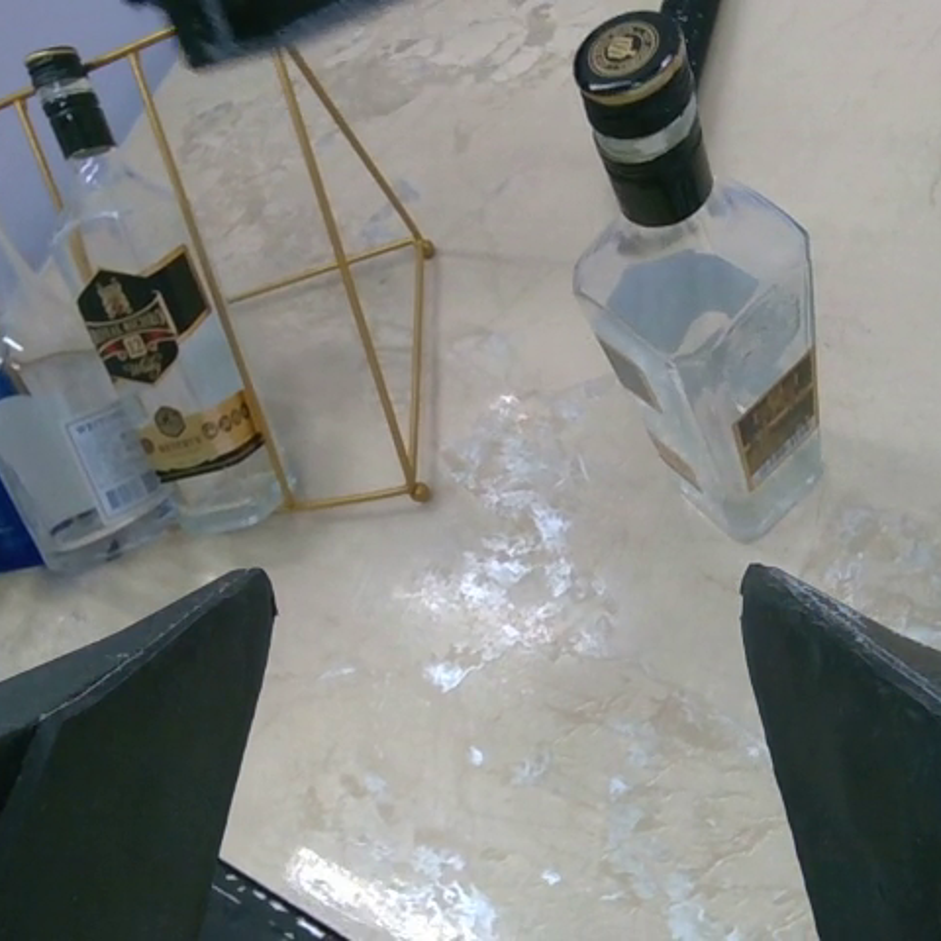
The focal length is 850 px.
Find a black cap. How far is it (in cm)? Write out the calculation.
Position in the image: (634, 73)
Edge pixels: (583, 91), (686, 59)
Span in the image = √((686 - 583)² + (91 - 59)²) = 108 px
Real span ≈ 2.6 cm
Depth = focal length × real span / span in the image = 850 × 2.6 / 108 = 20.5 cm
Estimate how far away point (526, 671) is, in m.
0.454
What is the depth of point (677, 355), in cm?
29.0
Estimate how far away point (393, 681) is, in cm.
47.9
